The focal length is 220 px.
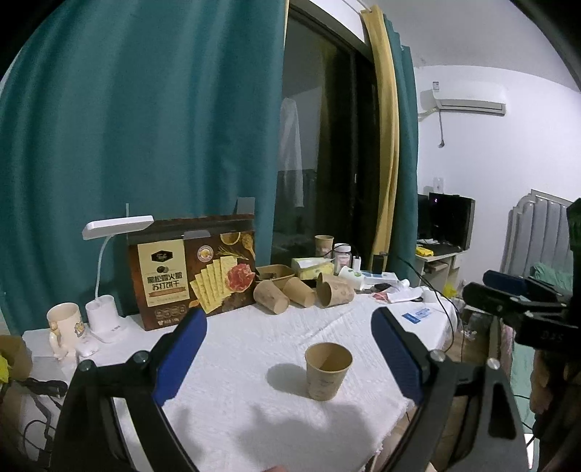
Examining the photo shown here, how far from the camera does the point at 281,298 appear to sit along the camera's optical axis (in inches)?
22.61

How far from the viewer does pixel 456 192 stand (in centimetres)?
164.3

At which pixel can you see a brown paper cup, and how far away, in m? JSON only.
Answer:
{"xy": [328, 374], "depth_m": 0.274}

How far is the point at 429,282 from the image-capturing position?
1.40 meters

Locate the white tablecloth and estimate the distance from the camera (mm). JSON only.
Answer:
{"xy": [254, 349], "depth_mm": 436}

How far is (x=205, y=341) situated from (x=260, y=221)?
39.4 centimetres

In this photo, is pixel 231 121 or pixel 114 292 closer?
pixel 114 292

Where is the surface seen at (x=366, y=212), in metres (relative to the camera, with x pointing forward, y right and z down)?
(1.272, 0.472, -0.213)

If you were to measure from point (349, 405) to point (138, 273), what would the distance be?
1.608 ft

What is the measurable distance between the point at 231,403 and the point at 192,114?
26.79 inches

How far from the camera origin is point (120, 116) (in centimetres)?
35.8

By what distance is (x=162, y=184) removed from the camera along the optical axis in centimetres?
50.0

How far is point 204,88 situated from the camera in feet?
1.62

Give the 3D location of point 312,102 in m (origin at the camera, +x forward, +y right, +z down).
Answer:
(1.359, 0.177, -1.047)

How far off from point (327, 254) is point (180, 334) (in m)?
0.79

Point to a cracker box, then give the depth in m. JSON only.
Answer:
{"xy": [193, 269], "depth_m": 0.496}

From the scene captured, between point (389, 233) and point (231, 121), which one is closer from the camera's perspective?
point (231, 121)

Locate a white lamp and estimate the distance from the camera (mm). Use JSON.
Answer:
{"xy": [103, 313], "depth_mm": 375}

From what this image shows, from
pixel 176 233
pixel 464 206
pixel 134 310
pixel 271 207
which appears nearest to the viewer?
pixel 176 233

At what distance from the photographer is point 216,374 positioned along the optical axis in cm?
35.0

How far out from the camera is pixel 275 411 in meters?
0.28
